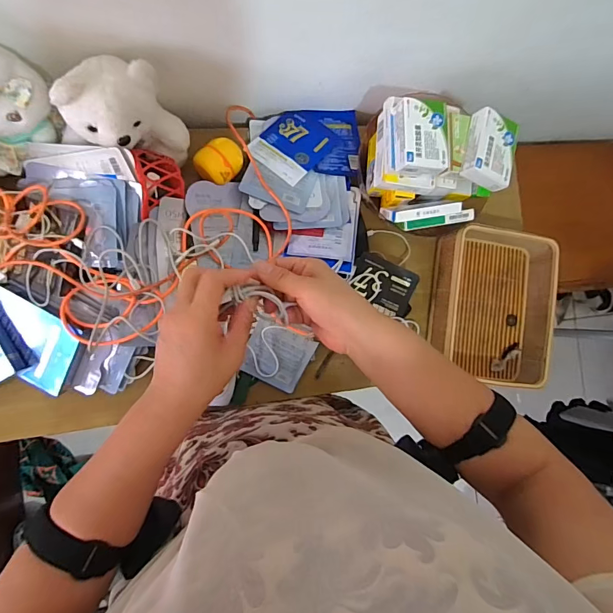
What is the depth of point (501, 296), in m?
0.727
